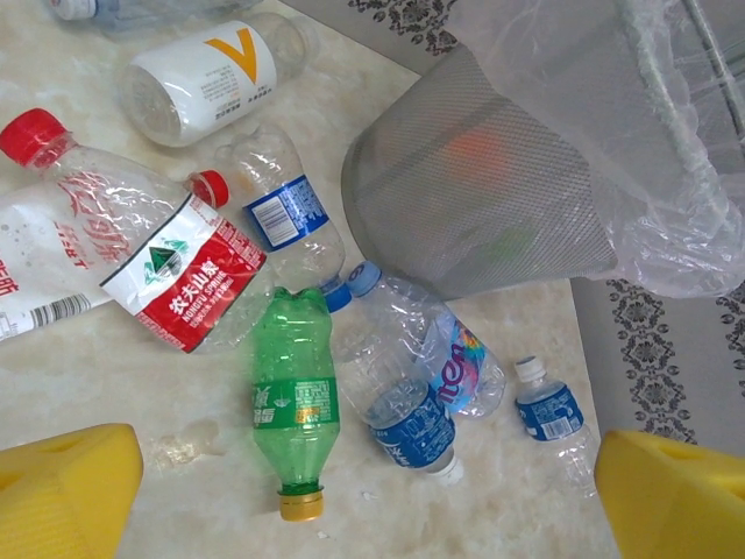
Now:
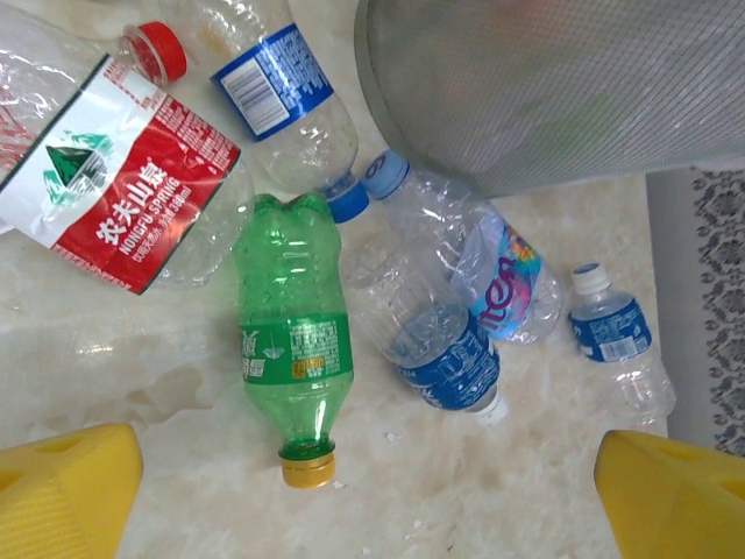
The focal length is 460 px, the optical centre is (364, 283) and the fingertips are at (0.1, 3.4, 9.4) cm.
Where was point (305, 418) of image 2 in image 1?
[301, 459]
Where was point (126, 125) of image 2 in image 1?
[198, 235]
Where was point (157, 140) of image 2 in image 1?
[215, 246]
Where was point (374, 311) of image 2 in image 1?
[355, 378]
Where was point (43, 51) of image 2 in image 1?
[143, 187]
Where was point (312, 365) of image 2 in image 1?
[311, 412]
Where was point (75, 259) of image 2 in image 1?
[151, 323]
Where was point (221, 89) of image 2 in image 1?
[251, 214]
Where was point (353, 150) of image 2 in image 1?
[341, 260]
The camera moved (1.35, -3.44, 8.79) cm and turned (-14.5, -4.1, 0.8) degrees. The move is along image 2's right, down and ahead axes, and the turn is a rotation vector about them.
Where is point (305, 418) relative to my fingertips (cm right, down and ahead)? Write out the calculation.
Match in image 1: (301, 459)
Lens distortion: small
With the camera's turn undone = (301, 459) rotated by (14.5, 4.1, -0.8) degrees = (339, 335)
Parallax in y = 335 - 418 = -83 px
Pixels from centre = 335 - 283 = 52 px
Depth = (focal length * move down - pixels from centre * move ahead) / parallax = (460 * (-3.44) - 52 * 8.79) / (-83) = (-1582.4 - 457.08) / (-83) = -2039.48 / (-83) = 24.6 cm
Right of the camera = (x - centre x) * depth / focal length = (305 - 364) * 24.6 / 460 = -3.2 cm
Down from the camera = (y - centre y) * depth / focal length = (418 - 283) * 24.6 / 460 = 7.2 cm
From the fingertips = (right, down, depth) - fingertips = (-3.2, 7.2, 24.6) - (0.1, 3.4, 9.4) = (-3.3, 3.8, 15.2) cm
If I closed now, would that point be between the fingertips? no
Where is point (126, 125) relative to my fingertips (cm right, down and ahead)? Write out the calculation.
Match in image 1: (198, 235)
Lens distortion: small
With the camera's turn undone = (198, 235) rotated by (14.5, 4.1, -0.8) degrees = (224, 116)
Parallax in x = 224 - 126 = 98 px
Pixels from centre = 224 - 364 = -140 px
Depth = (focal length * move right - pixels from centre * move ahead) / parallax = (460 * 1.35 - (-140) * 8.79) / 98 = (621 - (-1230.6)) / 98 = 1851.6 / 98 = 18.9 cm
Right of the camera: about -9.9 cm
Down from the camera: about -6.6 cm
From the fingertips = (right, down, depth) - fingertips = (-9.9, -6.6, 18.9) - (0.1, 3.4, 9.4) = (-10.0, -10.0, 9.5) cm
If I closed now, would that point be between the fingertips? no
